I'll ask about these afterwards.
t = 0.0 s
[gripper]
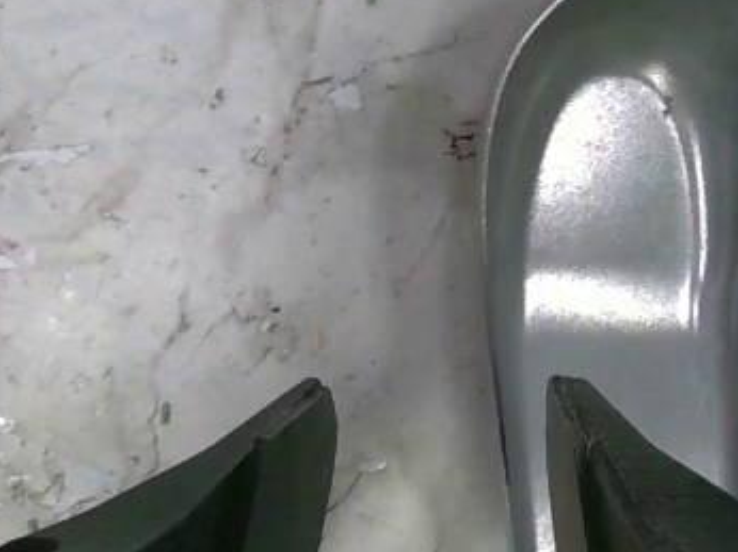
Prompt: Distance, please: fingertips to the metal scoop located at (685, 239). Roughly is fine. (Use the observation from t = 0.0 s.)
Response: 0.08 m, roughly.

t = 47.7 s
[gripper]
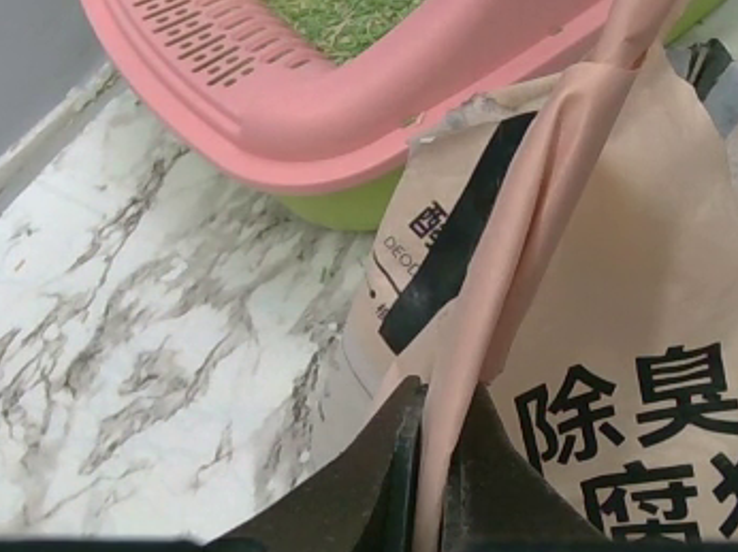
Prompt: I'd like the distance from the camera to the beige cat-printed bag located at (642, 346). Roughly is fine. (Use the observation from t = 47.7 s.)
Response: Somewhere near 0.17 m.

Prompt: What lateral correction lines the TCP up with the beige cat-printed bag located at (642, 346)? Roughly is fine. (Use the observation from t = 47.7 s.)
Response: It comes to 0.04 m right.

